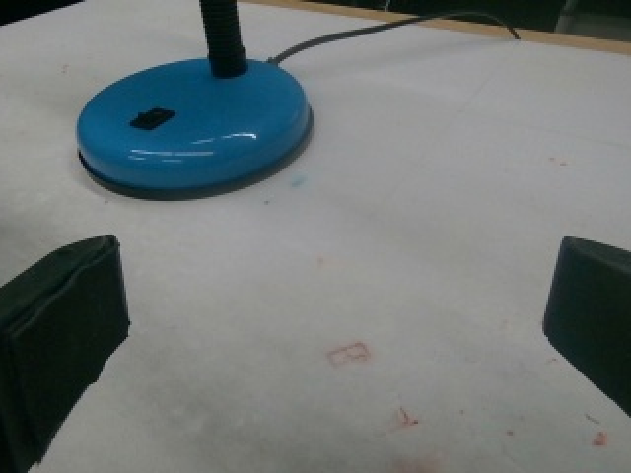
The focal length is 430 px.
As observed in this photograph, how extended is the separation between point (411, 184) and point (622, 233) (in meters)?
0.093

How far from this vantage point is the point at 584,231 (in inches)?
7.49

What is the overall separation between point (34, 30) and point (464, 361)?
1.777 feet

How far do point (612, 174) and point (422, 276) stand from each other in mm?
127

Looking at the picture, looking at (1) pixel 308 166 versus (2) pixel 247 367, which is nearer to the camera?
(2) pixel 247 367

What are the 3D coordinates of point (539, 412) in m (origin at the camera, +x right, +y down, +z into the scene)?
(0.067, 0.053, 0.130)

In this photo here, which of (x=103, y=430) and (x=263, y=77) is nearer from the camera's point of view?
(x=103, y=430)

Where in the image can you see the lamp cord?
(353, 34)

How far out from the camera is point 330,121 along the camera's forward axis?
0.899 feet

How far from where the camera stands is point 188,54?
0.380 metres

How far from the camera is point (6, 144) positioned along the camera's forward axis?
0.267 m

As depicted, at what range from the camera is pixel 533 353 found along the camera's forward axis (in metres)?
0.146

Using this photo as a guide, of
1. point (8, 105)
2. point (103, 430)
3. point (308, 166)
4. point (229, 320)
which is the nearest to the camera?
point (103, 430)

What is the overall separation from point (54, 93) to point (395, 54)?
0.904 ft

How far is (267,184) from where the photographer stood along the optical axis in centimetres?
22.4

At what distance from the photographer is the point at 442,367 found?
14.3cm

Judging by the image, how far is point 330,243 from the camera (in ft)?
0.622

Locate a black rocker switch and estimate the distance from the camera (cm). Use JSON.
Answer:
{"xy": [150, 121], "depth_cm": 22.5}

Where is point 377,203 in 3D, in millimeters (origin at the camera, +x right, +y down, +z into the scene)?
(30, -16, 209)
